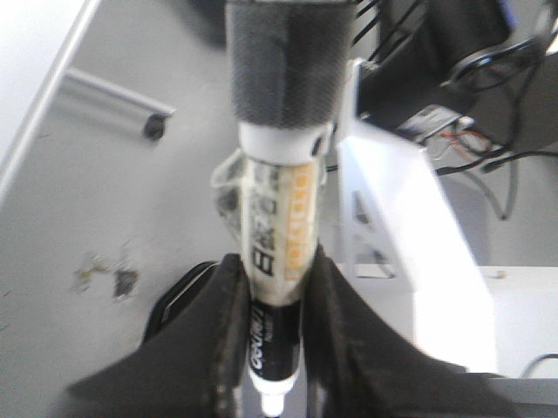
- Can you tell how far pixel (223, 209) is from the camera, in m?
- I'd say 0.108 m.
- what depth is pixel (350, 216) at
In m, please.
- Approximately 0.519 m.
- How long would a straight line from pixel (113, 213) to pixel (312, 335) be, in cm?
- roughly 101.9 cm
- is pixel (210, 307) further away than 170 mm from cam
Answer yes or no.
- No
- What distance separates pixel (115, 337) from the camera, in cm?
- Estimated at 94.2 cm.
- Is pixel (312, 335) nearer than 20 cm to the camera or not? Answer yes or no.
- Yes
